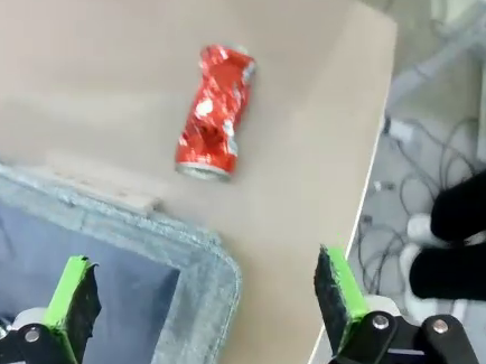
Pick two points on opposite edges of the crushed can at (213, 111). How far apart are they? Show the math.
Physical span ~ 4.6 cm
Opposite edges: (191, 106), (241, 118)
Span in pixels = sqrt((241 - 191)**2 + (118 - 106)**2) = 51 px
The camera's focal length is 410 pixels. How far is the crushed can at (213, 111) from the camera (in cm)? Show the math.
Distance = focal length * physical span / span in pixels = 410 * 4.6 / 51 = 37.0 cm
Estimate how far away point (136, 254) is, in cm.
35.2
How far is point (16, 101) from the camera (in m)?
0.390
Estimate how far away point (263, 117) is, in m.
0.394
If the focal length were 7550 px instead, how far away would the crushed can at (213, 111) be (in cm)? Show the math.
Distance = focal length * physical span / span in pixels = 7550 * 4.6 / 51 = 681.0 cm
